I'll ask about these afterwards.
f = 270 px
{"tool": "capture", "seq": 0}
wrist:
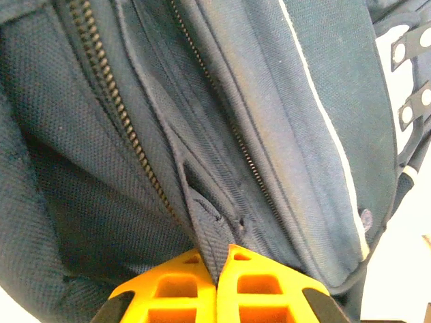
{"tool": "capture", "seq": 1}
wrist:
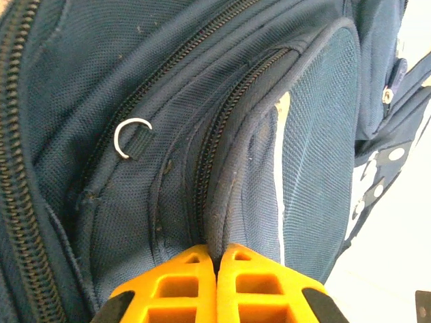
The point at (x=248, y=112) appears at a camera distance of 9 cm.
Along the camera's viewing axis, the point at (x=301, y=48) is 10 cm out.
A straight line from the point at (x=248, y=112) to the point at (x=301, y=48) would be 4 cm long.
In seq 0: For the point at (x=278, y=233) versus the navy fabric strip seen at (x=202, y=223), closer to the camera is the navy fabric strip seen at (x=202, y=223).
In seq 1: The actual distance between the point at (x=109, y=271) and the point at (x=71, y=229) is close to 2 cm.
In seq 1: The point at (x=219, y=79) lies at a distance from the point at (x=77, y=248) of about 8 cm.
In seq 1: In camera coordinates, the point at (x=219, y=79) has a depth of 10 cm.
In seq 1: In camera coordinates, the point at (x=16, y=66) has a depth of 6 cm.
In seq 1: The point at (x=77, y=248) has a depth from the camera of 9 cm.
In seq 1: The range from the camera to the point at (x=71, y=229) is 9 cm.
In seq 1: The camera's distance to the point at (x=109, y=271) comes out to 9 cm.
